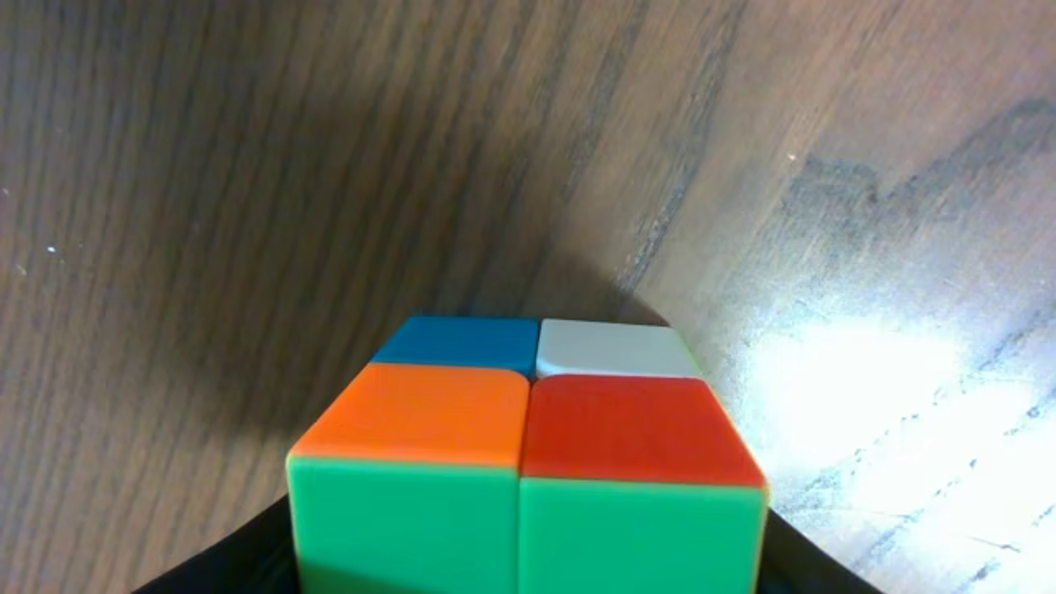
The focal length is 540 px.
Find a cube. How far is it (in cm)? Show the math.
Pixel: (644, 485)
Opposite edges: (522, 484), (764, 484)
Size in the image = 764 − 522 = 242 px
Real size ≈ 2.5 cm
Depth = focal length × real size / size in the image = 540 × 2.5 / 242 = 5.6 cm
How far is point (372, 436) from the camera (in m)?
0.06
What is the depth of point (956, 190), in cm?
8.7
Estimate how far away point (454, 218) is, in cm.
9.6
